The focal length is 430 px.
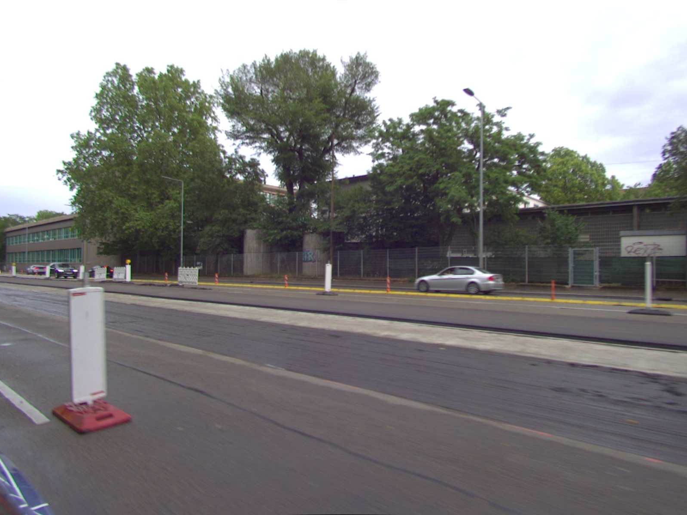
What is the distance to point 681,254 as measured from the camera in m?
20.9

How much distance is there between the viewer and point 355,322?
10.5 m

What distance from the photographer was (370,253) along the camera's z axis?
34.1 metres

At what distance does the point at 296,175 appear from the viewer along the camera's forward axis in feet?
147

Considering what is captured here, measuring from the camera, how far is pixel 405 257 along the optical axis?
34.8m

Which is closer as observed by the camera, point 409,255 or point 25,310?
point 25,310

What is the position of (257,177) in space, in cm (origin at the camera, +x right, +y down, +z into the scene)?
(-1013, -914, 5057)

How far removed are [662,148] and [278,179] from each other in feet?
112

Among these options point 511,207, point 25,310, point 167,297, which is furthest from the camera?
point 511,207

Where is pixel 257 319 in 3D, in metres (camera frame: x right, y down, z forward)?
(-2.39, 1.67, 12.00)

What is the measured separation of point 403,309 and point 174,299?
10762 mm

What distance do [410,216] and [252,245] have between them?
1758cm

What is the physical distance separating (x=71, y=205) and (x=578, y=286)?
187ft

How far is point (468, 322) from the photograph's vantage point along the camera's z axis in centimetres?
970

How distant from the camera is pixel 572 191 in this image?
59.7 meters

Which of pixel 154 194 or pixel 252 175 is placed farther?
pixel 154 194

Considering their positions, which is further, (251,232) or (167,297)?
(251,232)

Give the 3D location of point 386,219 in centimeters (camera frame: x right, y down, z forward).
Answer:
(310, -271, 3099)

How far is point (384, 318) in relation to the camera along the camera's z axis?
10778mm

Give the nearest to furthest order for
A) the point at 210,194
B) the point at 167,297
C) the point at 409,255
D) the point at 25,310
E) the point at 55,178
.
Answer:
the point at 25,310 → the point at 167,297 → the point at 409,255 → the point at 55,178 → the point at 210,194

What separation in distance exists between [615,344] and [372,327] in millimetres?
4731

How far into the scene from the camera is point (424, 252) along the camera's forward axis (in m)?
31.9

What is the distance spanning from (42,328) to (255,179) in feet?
137
